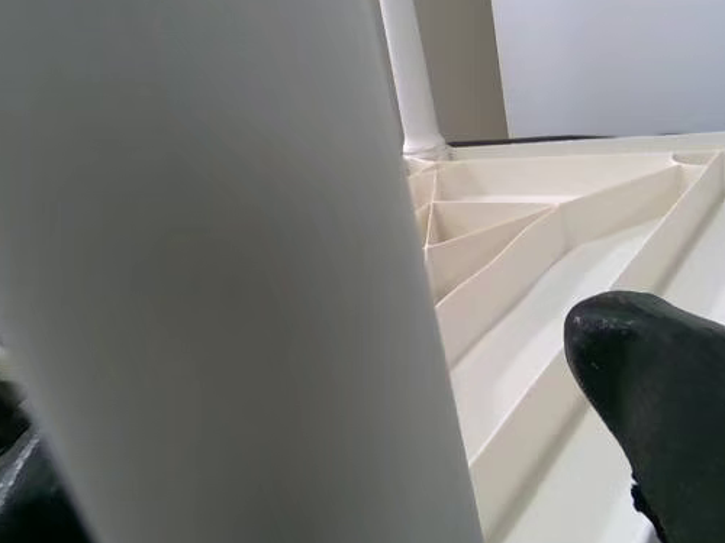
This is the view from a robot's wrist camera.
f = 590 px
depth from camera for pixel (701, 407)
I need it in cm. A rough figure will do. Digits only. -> 7
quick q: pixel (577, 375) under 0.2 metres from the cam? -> yep
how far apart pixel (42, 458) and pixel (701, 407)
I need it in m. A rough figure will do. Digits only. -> 0.07
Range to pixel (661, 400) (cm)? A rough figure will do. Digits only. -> 7
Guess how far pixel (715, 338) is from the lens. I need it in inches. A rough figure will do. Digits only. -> 3
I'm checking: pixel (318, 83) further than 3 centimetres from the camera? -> yep
